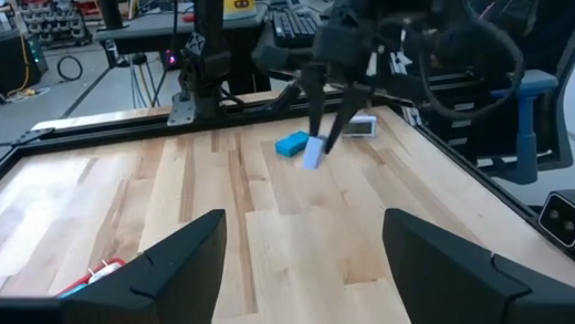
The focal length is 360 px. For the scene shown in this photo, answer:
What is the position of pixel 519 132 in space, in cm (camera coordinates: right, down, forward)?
(69.9, -9.1, 110.2)

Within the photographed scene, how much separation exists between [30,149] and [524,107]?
4.081 ft

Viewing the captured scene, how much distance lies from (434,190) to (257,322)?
0.292 m

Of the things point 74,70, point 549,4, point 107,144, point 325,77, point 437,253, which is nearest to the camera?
point 437,253

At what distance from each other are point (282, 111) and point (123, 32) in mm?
576

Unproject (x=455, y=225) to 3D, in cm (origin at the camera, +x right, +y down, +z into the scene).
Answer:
(19.3, 7.3, 42.1)

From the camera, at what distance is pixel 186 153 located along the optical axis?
24.64 inches

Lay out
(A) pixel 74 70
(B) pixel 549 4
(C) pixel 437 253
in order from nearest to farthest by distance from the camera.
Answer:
(C) pixel 437 253, (B) pixel 549 4, (A) pixel 74 70

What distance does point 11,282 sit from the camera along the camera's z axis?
0.382 m

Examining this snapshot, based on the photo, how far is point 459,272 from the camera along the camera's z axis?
7.1 centimetres

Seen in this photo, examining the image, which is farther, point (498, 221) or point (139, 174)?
point (139, 174)

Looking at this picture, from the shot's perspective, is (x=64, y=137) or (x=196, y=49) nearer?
(x=196, y=49)

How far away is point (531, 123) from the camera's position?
3.530 feet

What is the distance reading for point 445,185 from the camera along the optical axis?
19.35 inches

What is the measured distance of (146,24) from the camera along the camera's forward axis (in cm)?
101.2

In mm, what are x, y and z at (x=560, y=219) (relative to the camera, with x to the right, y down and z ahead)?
(276, 58, 371)

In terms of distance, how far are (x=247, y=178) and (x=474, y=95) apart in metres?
0.536

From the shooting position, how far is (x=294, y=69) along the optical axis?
414 millimetres

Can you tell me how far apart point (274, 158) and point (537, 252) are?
36.2cm

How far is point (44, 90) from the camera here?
3.882 metres

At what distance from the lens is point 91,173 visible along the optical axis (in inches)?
22.99

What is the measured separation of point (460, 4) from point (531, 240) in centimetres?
25.9

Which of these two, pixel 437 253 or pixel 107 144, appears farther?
pixel 107 144
